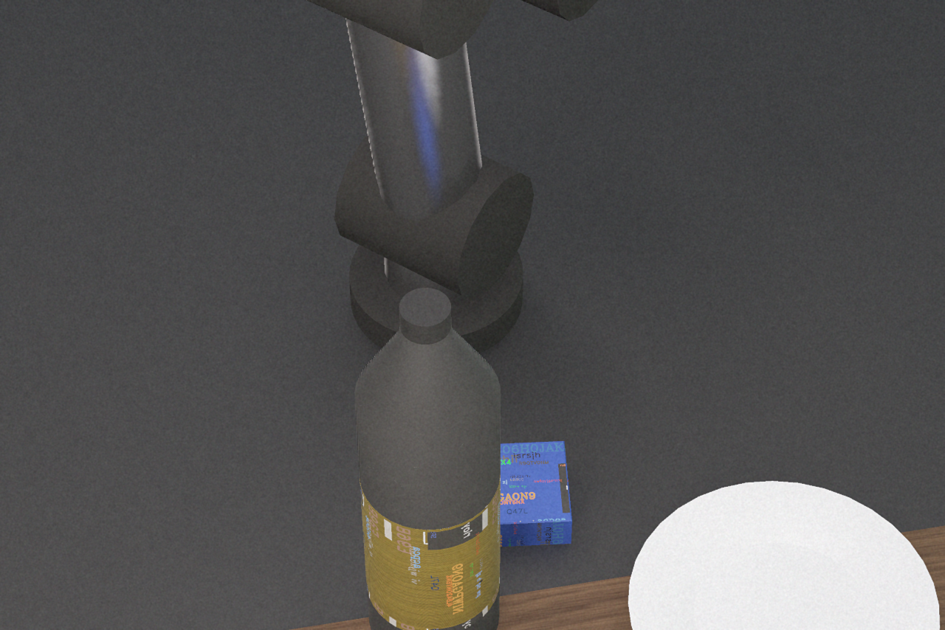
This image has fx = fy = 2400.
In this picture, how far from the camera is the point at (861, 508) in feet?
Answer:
5.4
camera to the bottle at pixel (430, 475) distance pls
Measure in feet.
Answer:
4.7
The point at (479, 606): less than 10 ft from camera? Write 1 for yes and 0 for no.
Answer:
1
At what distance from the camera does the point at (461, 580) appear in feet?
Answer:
5.0
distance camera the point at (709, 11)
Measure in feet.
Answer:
6.6
